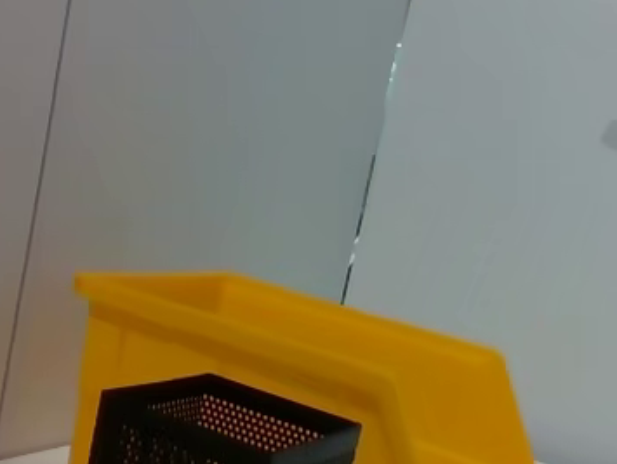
Please report the distance between the lens and the spot at <409, 383>. Reply in plain English.
Answer: Around 57.6 cm.
quick check: the spot at <417, 47> or the spot at <202, 148> closer to cam? Reply in plain English.
Answer: The nearer one is the spot at <202, 148>.
For this photo, is the spot at <132, 164> or the spot at <539, 225> closer to the camera? Reply in plain English.
Answer: The spot at <132, 164> is in front.
please estimate depth for the spot at <402, 202>
Reply in plain English.
Answer: About 89.8 cm from the camera.
At what distance from the camera does the spot at <572, 115> appear? Reply in plain English.
Answer: 83.5 cm, roughly.
